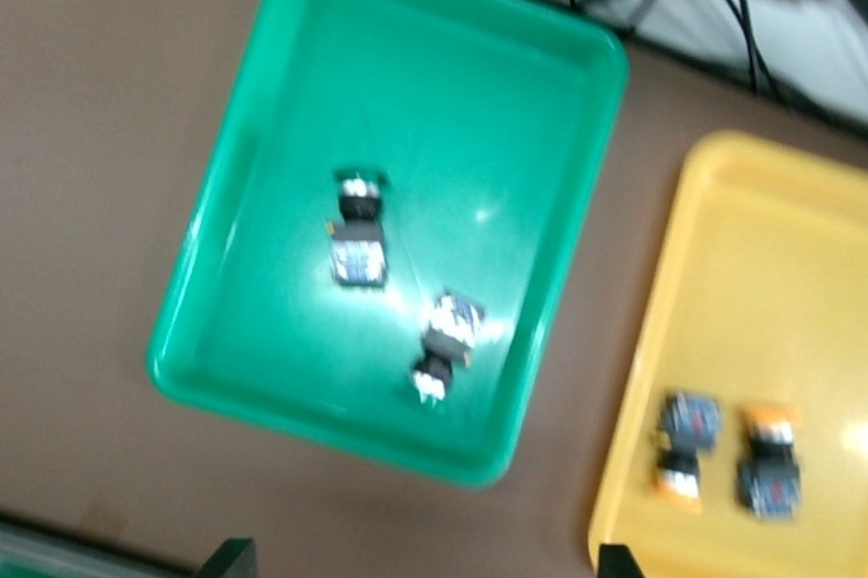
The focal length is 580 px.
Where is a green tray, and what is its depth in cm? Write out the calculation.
Location: (475, 92)
Edge pixels: (212, 156), (568, 265)
Size in the image = √((568 − 212)² + (265 − 156)²) = 372 px
Actual size ≈ 25.1 cm
Distance from the camera = focal length × actual size ÷ size in the image = 580 × 25.1 ÷ 372 = 39.1 cm
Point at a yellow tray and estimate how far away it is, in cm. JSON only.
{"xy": [799, 295], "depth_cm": 44.4}
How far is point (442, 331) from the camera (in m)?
0.392
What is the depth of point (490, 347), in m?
0.421
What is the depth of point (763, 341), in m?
0.442
